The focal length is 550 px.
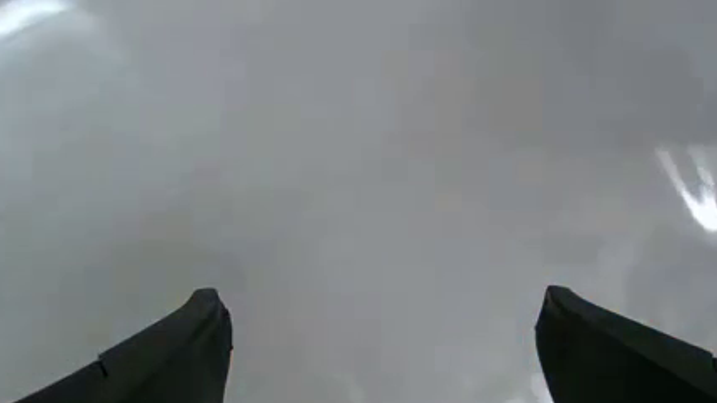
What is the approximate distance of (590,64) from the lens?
10.07 inches

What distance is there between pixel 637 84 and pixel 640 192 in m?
0.053

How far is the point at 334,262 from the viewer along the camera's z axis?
0.675 feet

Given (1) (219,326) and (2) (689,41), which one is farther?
(2) (689,41)

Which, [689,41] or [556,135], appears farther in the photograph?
[689,41]

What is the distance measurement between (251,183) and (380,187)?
2.02 inches

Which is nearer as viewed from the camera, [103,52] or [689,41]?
[103,52]

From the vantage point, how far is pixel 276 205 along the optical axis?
19.4cm

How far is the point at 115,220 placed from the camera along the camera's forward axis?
0.170 metres

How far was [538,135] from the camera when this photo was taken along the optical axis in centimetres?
24.5

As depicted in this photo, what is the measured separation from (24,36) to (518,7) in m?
0.186

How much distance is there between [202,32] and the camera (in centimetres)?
17.9

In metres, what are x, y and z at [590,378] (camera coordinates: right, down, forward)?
(0.037, 0.028, 0.087)

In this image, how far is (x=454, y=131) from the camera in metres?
0.225

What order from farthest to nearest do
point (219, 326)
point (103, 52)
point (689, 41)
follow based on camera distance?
point (689, 41)
point (103, 52)
point (219, 326)

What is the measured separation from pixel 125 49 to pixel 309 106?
0.064 m

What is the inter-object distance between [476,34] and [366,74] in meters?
0.053

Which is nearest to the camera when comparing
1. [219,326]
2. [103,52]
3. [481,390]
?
[219,326]

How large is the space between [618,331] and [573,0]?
0.204 m

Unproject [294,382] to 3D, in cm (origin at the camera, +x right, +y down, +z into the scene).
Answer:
(-2.4, 6.8, 20.2)

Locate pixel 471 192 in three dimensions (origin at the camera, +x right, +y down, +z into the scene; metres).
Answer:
(0.047, -0.004, 0.231)

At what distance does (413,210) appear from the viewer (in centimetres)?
21.9

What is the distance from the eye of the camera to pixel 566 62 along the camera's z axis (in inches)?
9.82
